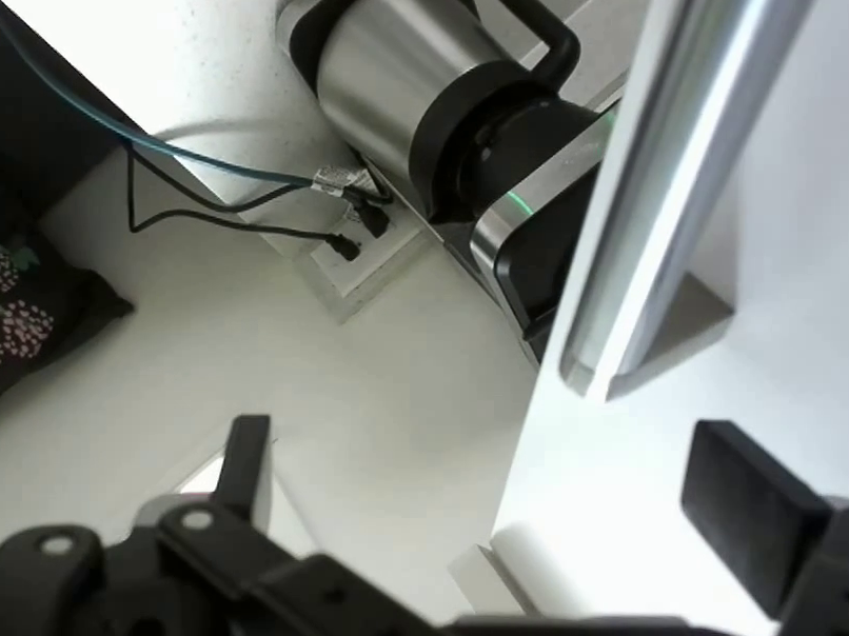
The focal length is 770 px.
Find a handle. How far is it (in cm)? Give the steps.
Position in the image: (683, 178)
Edge pixels: (607, 145), (720, 196)
Span in the image = √((720 - 607)² + (196 - 145)²) = 124 px
Real span ≈ 2.0 cm
Depth = focal length × real span / span in the image = 770 × 2.0 / 124 = 12.4 cm
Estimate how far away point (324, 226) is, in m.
0.846
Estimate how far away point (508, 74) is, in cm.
58.6
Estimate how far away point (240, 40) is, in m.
0.673
